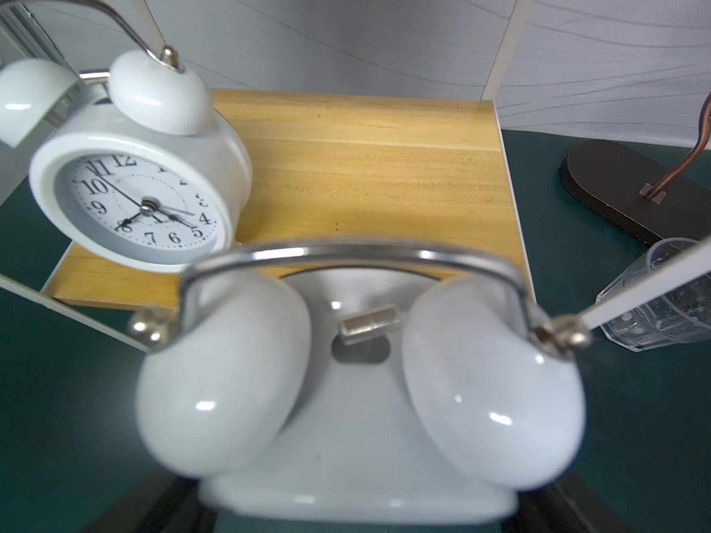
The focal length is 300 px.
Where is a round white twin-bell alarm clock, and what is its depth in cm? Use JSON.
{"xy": [142, 176], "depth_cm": 13.6}
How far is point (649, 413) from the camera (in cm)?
29.4
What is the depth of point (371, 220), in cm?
20.3
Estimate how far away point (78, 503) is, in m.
0.264
